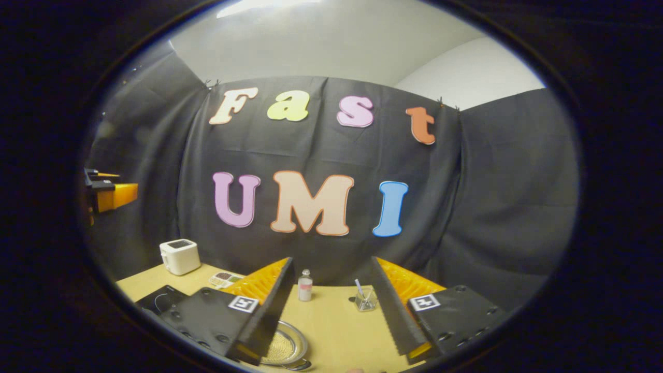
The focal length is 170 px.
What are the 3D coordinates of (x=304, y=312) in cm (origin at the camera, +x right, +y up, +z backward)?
(-10.8, -55.2, -49.8)

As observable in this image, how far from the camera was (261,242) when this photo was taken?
74.8 centimetres

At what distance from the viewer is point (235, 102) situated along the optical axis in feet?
2.63

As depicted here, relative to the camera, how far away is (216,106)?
2.573 feet

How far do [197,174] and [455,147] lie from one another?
1.56 meters

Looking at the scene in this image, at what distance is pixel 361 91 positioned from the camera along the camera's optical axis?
84.0 centimetres

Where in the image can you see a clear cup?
[366,300]

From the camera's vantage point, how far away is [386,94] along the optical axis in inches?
33.25

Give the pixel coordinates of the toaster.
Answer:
[180, 257]

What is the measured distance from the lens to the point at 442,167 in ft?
2.63

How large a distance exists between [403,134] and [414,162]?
18.8cm

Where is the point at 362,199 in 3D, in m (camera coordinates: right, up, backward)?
(0.146, -0.043, -0.790)

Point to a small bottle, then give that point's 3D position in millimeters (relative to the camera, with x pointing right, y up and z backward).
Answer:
(304, 285), at (-111, -438, -579)

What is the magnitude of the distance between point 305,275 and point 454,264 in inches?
29.49

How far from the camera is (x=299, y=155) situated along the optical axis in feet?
2.56

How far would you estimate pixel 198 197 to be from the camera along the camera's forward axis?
2.401ft

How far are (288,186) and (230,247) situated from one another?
50.3cm

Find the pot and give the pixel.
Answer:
[287,347]

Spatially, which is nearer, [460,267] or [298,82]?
[460,267]
